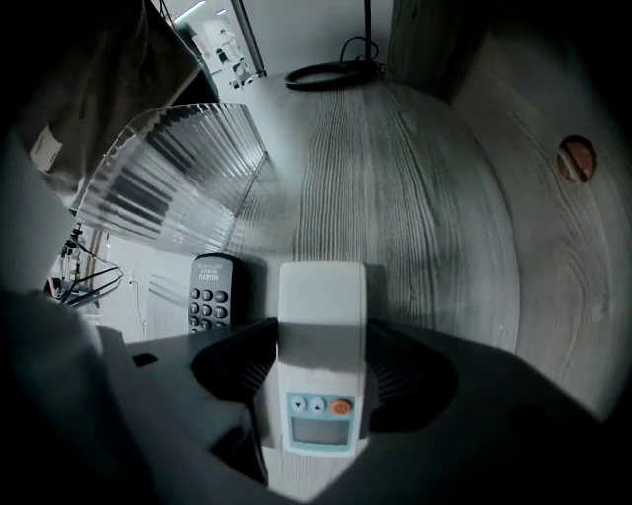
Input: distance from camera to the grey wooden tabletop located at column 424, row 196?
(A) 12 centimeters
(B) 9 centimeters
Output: (A) 12 centimeters
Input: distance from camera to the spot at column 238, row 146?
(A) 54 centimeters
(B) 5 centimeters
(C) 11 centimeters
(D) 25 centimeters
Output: (C) 11 centimeters
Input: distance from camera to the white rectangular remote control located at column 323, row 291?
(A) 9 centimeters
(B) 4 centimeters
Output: (A) 9 centimeters
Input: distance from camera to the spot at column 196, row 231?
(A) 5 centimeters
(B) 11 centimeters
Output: (B) 11 centimeters
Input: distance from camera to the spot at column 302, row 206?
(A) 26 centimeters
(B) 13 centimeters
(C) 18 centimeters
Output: (B) 13 centimeters
